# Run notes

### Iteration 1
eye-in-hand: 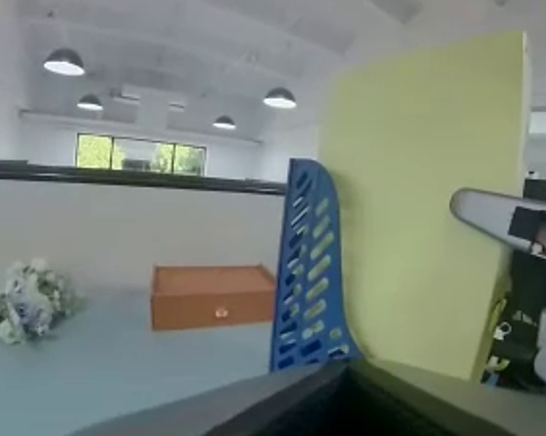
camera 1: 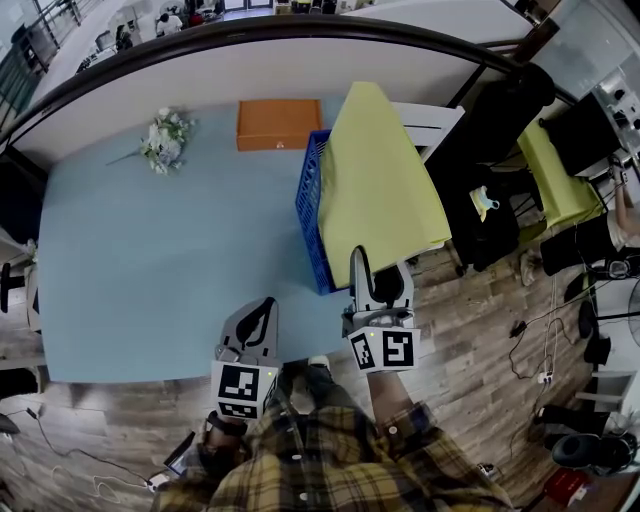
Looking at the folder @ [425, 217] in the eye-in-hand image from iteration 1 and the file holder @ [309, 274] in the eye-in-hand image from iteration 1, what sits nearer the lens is the folder.

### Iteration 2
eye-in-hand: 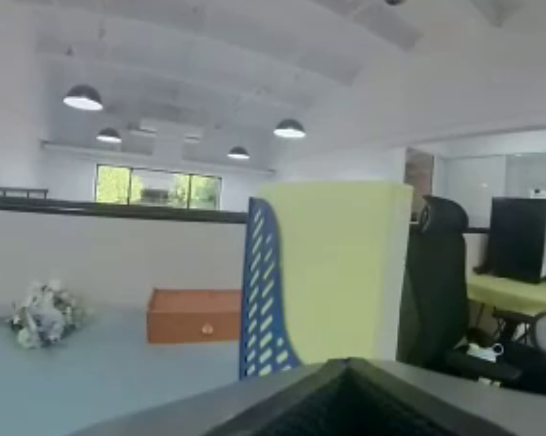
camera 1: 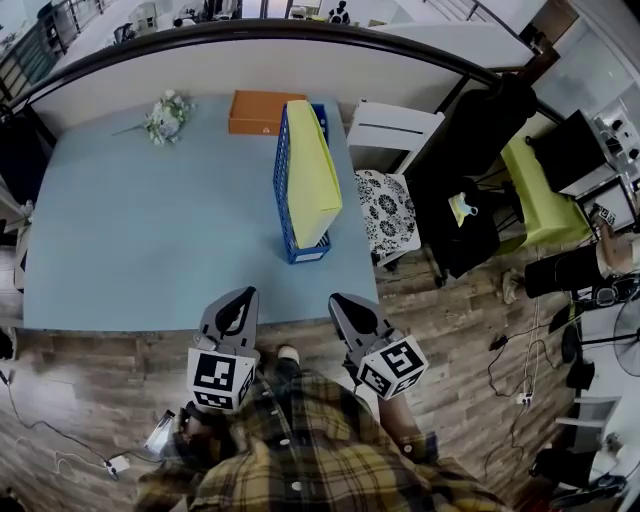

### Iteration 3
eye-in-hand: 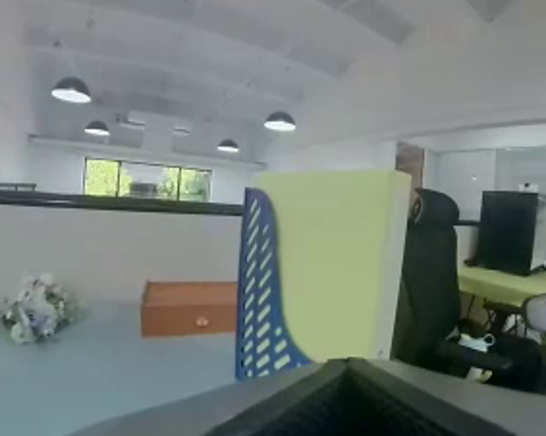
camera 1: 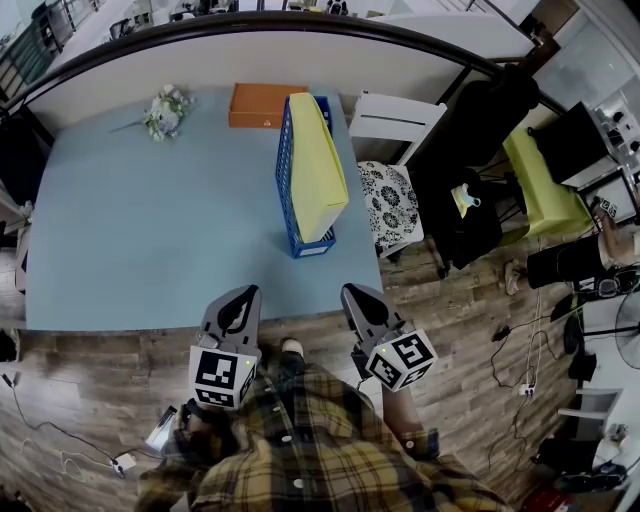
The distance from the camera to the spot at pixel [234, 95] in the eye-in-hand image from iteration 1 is 6.13 m.
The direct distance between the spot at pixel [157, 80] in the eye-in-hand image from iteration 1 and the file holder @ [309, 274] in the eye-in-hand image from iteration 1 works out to 6.42 m.
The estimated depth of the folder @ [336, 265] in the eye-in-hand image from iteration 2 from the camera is 0.27 m.
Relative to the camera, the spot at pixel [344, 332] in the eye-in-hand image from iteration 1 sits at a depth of 0.27 m.
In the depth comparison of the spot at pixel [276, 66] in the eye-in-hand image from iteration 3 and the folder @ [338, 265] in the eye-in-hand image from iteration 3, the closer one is the folder @ [338, 265] in the eye-in-hand image from iteration 3.
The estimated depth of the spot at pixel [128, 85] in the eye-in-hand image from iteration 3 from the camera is 5.33 m.
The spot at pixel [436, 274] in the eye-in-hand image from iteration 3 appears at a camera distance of 1.07 m.
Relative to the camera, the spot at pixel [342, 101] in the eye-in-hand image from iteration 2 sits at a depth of 4.87 m.
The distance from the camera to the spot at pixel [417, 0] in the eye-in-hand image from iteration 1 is 2.88 m.
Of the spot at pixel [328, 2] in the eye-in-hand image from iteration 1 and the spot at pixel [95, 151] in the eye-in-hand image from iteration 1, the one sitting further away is the spot at pixel [95, 151] in the eye-in-hand image from iteration 1.
